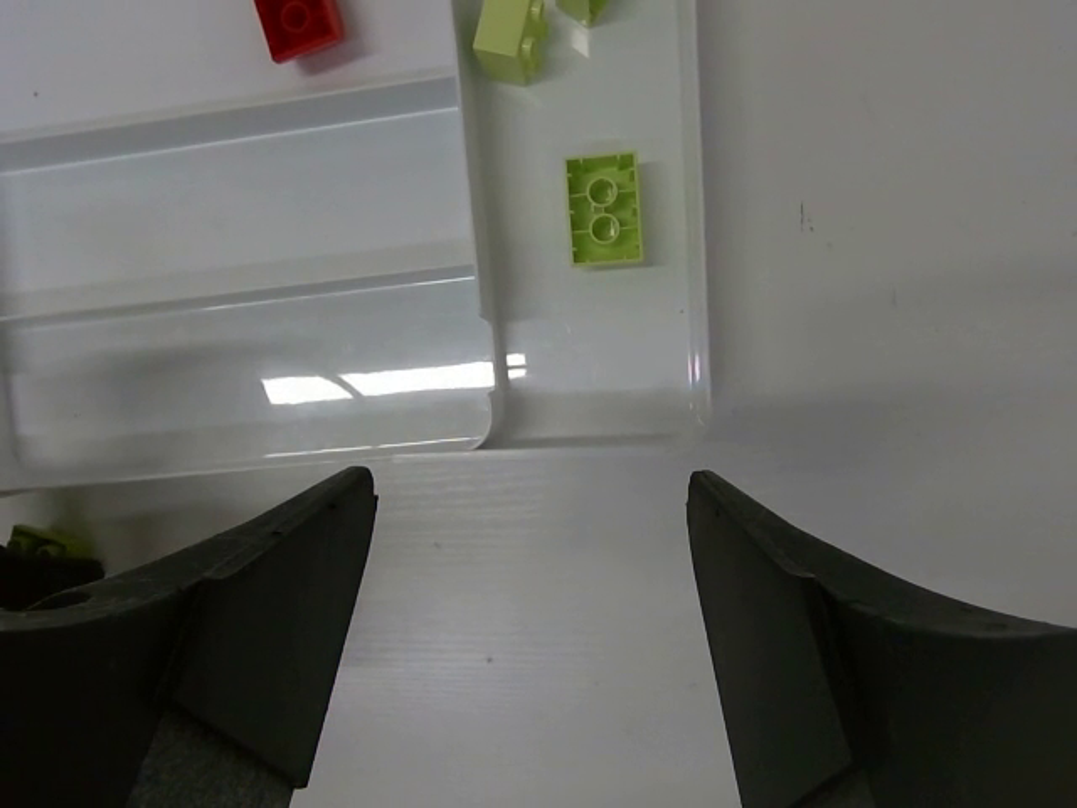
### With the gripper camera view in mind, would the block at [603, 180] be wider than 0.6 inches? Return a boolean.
True

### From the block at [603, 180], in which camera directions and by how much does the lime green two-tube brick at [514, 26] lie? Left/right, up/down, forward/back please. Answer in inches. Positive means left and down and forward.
(1.5, -2.4, -0.5)

